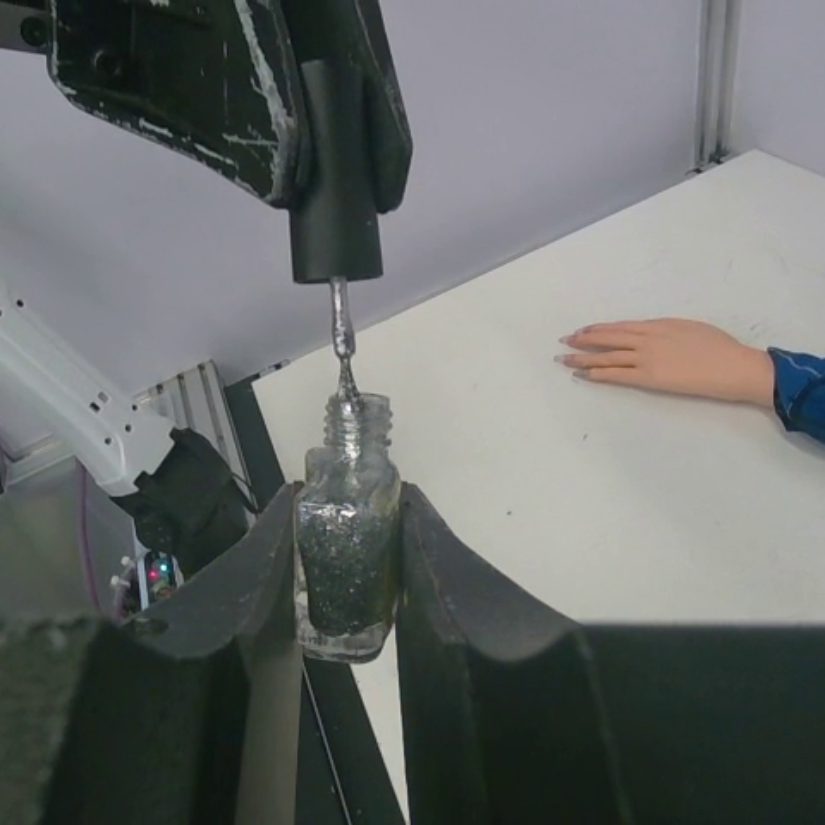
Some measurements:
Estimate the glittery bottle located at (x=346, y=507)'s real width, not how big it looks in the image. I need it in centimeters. 1.7 cm
